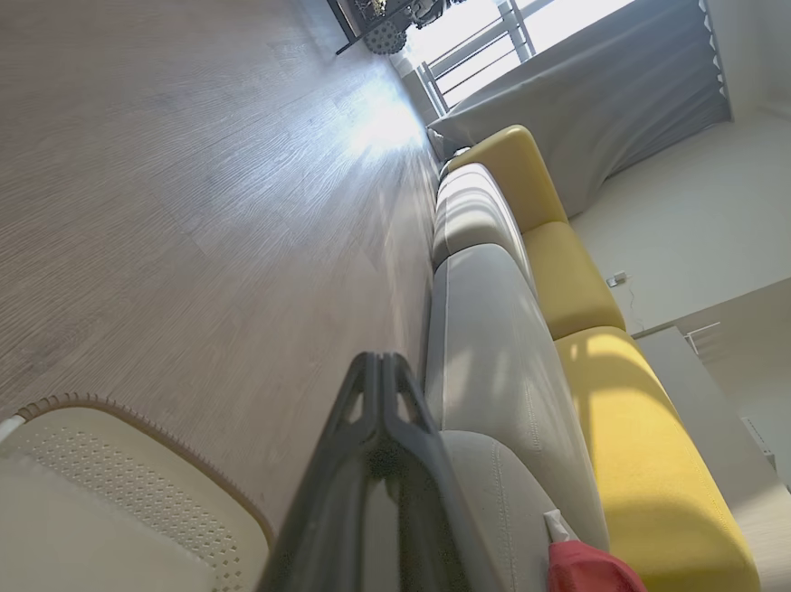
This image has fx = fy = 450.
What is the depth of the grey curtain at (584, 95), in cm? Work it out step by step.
Real size ≈ 111.0 cm
Opposite edges: (553, 46), (628, 166)
Apparent size = √((628 - 553)² + (166 - 46)²) = 142 px
Distance from the camera = focal length × real size / apparent size = 450 × 111.0 / 142 = 351.8 cm
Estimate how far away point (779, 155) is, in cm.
280.0
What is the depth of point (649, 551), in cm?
114.7
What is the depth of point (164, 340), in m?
0.623
